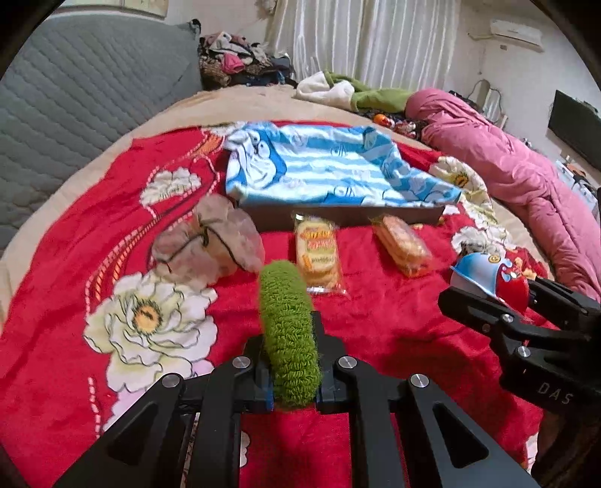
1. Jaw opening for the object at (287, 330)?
0.7 in.
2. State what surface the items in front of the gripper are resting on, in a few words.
a red floral bedspread
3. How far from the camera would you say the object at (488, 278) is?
4.0 in.
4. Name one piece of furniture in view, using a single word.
Bed
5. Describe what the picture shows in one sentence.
A black gripper holds a fuzzy green object above a bed with a red floral cover, where two packaged snacks, a sheer beige scrunched-up item and a box lined with blue and white striped fabric are laid out, while a second gripper on the right holds a red, white and blue item.
